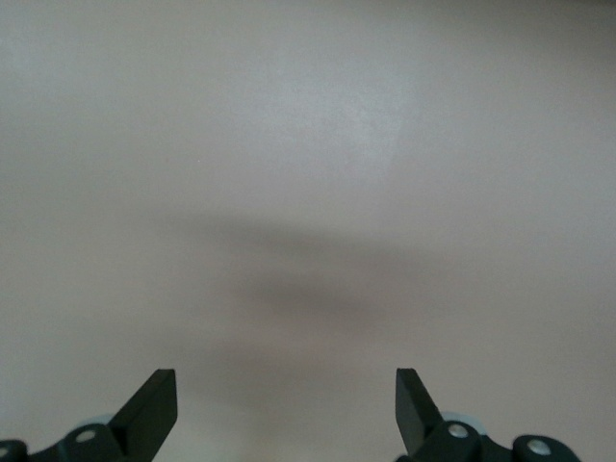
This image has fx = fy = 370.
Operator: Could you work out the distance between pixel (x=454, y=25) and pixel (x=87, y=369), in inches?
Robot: 29.6 inches
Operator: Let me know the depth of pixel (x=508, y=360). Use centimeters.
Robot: 56.9 centimeters
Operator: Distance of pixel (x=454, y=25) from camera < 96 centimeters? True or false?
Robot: True
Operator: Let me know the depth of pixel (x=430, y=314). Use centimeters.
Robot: 56.2 centimeters
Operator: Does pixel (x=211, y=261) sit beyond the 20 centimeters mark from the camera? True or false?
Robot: True
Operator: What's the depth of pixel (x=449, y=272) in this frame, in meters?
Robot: 0.550 meters
